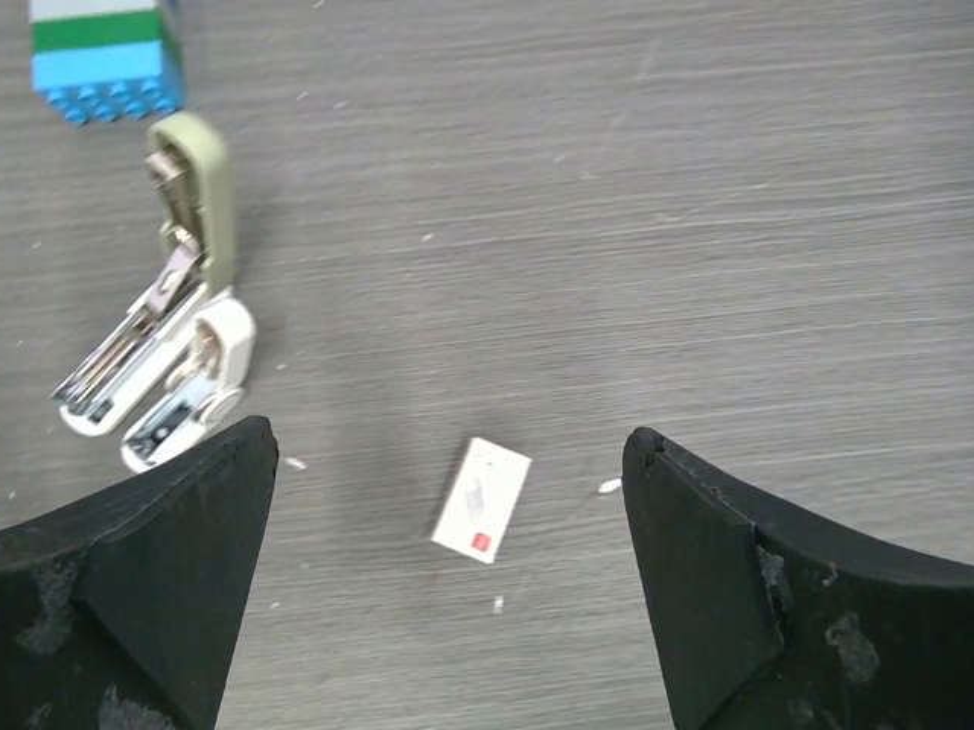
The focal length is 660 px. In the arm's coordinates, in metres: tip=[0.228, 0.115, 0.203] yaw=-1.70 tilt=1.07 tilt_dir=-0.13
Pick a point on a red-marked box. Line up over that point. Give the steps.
Red-marked box: at (481, 499)
Spot straight below the gripper: (453, 468)
Offset right in the picture ≈ 0.014 m
Offset up in the picture ≈ -0.015 m
Picture right, in the arm's axes = (cos(yaw), sin(yaw)) = (cos(-1.70), sin(-1.70)) = (-0.129, -0.992)
Picture up, in the arm's axes = (-sin(yaw), cos(yaw)) = (0.992, -0.129)
Move = offset right · picture right + offset up · picture up = 0.014 · (-0.129, -0.992) + (-0.015) · (0.992, -0.129) = (-0.017, -0.012) m
Goal = tip + move = (0.228, 0.115) + (-0.017, -0.012) = (0.211, 0.103) m
Length of the move = √((-0.017)² + (-0.012)²) = 0.021 m
Lined up before the move (within 0.02 m)? 0.021 ≥ 0.02, so no
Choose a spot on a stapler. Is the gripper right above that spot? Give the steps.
Stapler: at (168, 326)
Spot straight below the gripper: (453, 468)
Offset right in the picture ≈ -0.138 m
Offset up in the picture ≈ 0.066 m
Picture right, in the arm's axes = (cos(yaw), sin(yaw)) = (cos(-1.70), sin(-1.70)) = (-0.129, -0.992)
Picture up, in the arm's axes = (-sin(yaw), cos(yaw)) = (0.992, -0.129)
Move = offset right · picture right + offset up · picture up = -0.138 · (-0.129, -0.992) + 0.066 · (0.992, -0.129) = (0.083, 0.128) m
Goal = tip + move = (0.228, 0.115) + (0.083, 0.128) = (0.311, 0.243) m
Length of the move = √(0.083² + 0.128²) = 0.153 m
Lined up (within 0.02 m)? 0.153 ≥ 0.02, so no
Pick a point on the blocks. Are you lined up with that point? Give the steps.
Blocks: at (104, 63)
Spot straight below the gripper: (453, 468)
Offset right in the picture ≈ -0.177 m
Offset up in the picture ≈ 0.200 m
Picture right, in the arm's axes = (cos(yaw), sin(yaw)) = (cos(-1.70), sin(-1.70)) = (-0.129, -0.992)
Picture up, in the arm's axes = (-sin(yaw), cos(yaw)) = (0.992, -0.129)
Move = offset right · picture right + offset up · picture up = -0.177 · (-0.129, -0.992) + 0.200 · (0.992, -0.129) = (0.221, 0.150) m
Goal = tip + move = (0.228, 0.115) + (0.221, 0.150) = (0.449, 0.265) m
Length of the move = √(0.221² + 0.150²) = 0.267 m
Lined up (within 0.02 m)? 0.267 ≥ 0.02, so no
